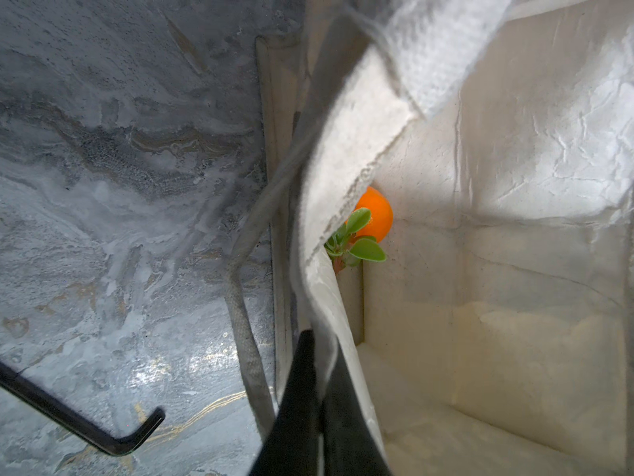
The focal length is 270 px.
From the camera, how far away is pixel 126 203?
23.4cm

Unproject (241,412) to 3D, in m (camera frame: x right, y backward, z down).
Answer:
(-0.077, -0.282, 0.165)

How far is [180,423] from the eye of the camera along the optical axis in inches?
10.29

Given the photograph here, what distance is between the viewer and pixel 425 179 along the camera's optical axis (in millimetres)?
287

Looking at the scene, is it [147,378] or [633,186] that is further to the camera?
[147,378]

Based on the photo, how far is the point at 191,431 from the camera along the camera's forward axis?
26.5 centimetres

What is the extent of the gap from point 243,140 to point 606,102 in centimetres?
29.0

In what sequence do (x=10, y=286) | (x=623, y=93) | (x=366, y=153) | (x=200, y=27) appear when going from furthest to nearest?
(x=200, y=27) → (x=10, y=286) → (x=623, y=93) → (x=366, y=153)

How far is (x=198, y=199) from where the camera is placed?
0.830 feet

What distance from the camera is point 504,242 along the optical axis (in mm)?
252

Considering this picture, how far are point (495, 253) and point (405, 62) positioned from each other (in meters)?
0.27

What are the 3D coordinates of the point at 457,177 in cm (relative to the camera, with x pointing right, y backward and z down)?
(14.6, -26.9, -6.0)

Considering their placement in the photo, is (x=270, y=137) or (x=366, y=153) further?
(x=270, y=137)

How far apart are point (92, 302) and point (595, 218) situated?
0.42m

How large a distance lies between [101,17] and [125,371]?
280mm

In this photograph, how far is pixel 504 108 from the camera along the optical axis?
0.22 m

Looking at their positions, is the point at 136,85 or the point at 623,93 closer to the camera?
the point at 623,93

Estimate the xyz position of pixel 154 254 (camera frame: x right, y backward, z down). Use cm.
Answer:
(-14.5, -24.4, 1.3)

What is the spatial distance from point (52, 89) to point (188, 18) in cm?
12.6

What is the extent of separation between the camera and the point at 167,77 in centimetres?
24.1

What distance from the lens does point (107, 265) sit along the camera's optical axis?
0.761 feet

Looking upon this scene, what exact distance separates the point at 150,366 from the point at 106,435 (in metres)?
0.06

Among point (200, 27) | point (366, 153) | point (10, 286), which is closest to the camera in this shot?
point (366, 153)
